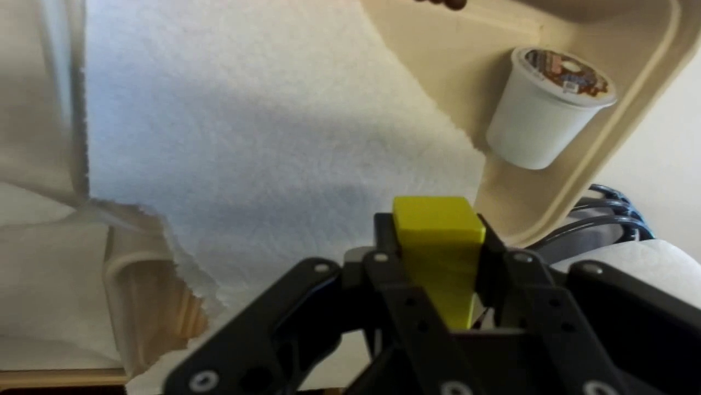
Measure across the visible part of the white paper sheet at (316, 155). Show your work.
Real span: about 17.7 cm
Edge pixels: (87, 155), (482, 155)
Span in pixels = 482 - 87 = 395 px
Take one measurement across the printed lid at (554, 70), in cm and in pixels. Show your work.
Real span: about 4.9 cm
Edge pixels: (516, 48), (612, 103)
Span in pixels = sqrt((612 - 516)^2 + (103 - 48)^2) = 111 px
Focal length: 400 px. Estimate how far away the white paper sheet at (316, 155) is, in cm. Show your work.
Depth = focal length * real span / span in pixels = 400 * 17.7 / 395 = 17.9 cm
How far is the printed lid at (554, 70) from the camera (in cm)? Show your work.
Depth = focal length * real span / span in pixels = 400 * 4.9 / 111 = 17.7 cm
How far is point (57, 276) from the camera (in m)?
0.23
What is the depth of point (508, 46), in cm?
19.8
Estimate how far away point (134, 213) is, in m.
0.17
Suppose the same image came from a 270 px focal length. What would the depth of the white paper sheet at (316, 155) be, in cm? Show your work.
Depth = focal length * real span / span in pixels = 270 * 17.7 / 395 = 12.1 cm
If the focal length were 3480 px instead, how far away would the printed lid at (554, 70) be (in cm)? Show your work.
Depth = focal length * real span / span in pixels = 3480 * 4.9 / 111 = 153.6 cm
